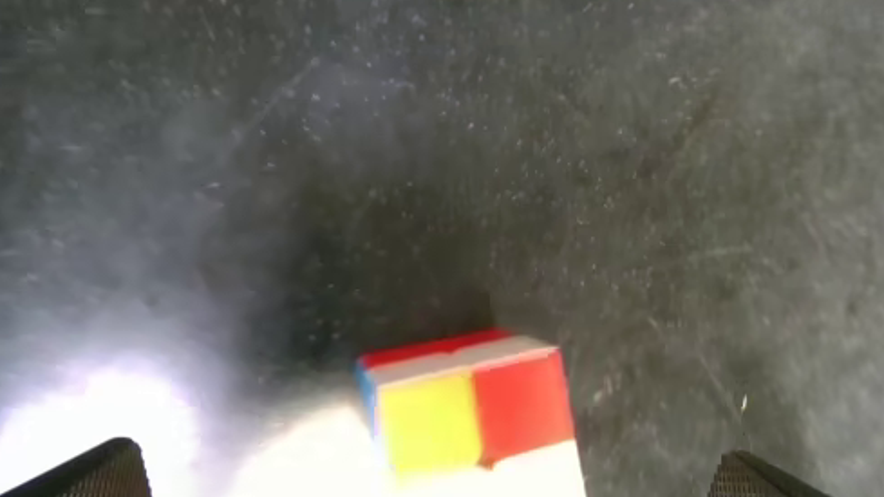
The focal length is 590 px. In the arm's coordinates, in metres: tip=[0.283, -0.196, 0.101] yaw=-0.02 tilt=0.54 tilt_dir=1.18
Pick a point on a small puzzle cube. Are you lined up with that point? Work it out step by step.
Small puzzle cube: pixel (470, 456)
Spot straight below the gripper: (387, 395)
Gap right in the image ≈ 0.022 m
Gap up in the image ≈ -0.017 m
Image right, in the arm's axes = (cos(yaw), sin(yaw)) = (cos(-0.02), sin(-0.02)) = (1.000, -0.020)
Image up, in the arm's axes = (-sin(yaw), cos(yaw)) = (0.020, 1.000)
Move = gap right · image right + gap up · image up = 0.022 · (1.000, -0.020) + (-0.017) · (0.020, 1.000) = (0.022, -0.017) m
Target = tip + move = (0.283, -0.196) + (0.022, -0.017) = (0.305, -0.213) m
Length of the move = √(0.022² + (-0.017)²) = 0.028 m
Lined up (within 0.02 m)? 0.028 ≥ 0.02, so no
